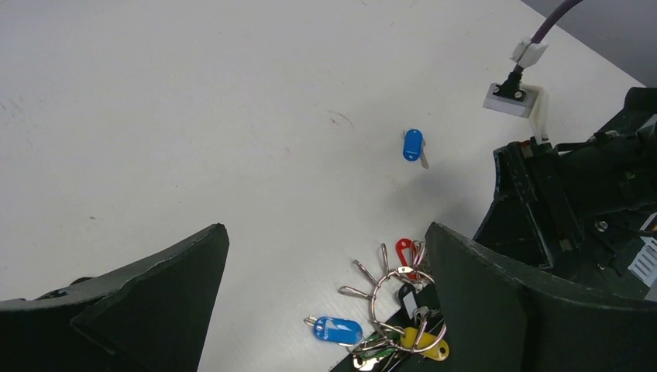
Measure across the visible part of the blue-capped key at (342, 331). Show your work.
True span: about 4.8 cm
Edge pixels: (313, 327), (362, 334)
Span in pixels = sqrt((362 - 313)^2 + (334 - 327)^2) = 49 px
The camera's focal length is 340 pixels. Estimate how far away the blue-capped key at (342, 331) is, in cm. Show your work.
Depth = focal length * true span / span in pixels = 340 * 4.8 / 49 = 33.3 cm
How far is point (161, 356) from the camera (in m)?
0.09
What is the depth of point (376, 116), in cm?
46.8
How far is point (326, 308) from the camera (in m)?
0.34
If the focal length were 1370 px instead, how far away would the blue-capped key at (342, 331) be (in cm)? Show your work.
Depth = focal length * true span / span in pixels = 1370 * 4.8 / 49 = 134.2 cm
